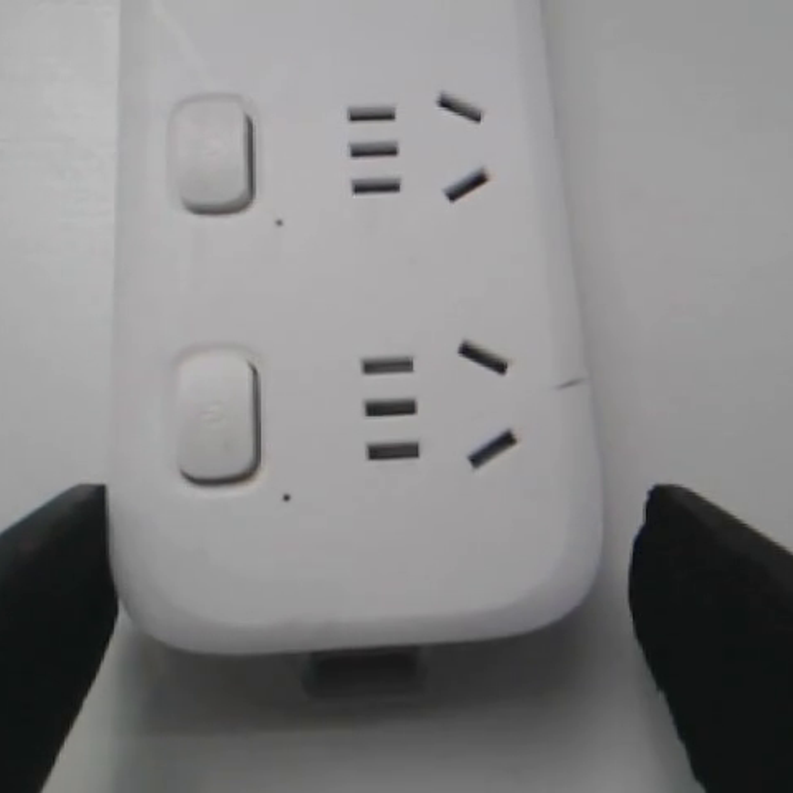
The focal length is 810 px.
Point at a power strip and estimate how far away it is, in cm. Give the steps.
Position in the image: (354, 463)
Edge pixels: (116, 326), (579, 326)
Size in pixels = 579 - 116 = 463 px
Real size ≈ 6.8 cm
Depth = focal length · real size / size in pixels = 810 · 6.8 / 463 = 11.9 cm
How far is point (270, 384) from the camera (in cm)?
11.6
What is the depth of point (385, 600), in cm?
10.7
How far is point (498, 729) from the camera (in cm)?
12.9
